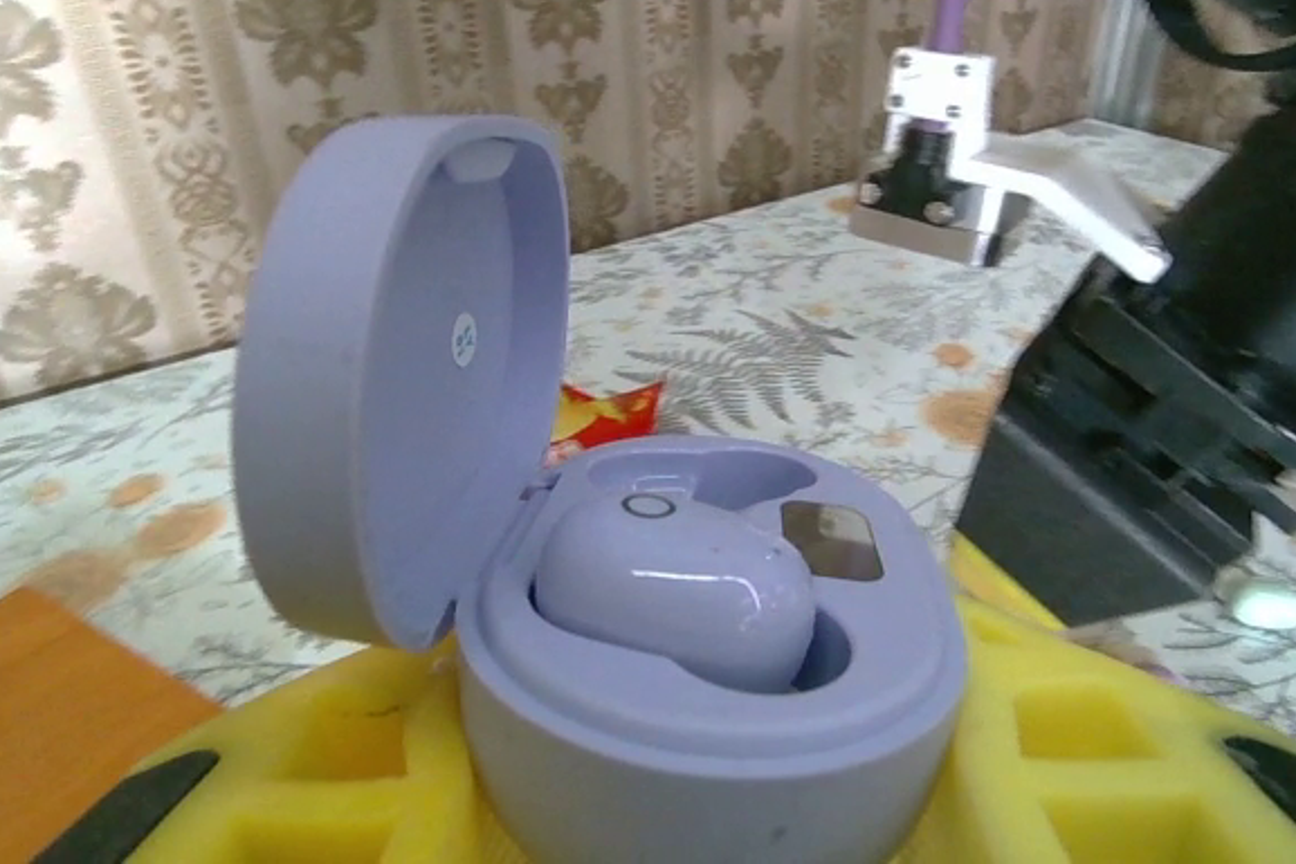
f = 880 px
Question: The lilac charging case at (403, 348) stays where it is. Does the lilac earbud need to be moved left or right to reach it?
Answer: Left

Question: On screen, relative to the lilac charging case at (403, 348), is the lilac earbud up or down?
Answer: Down

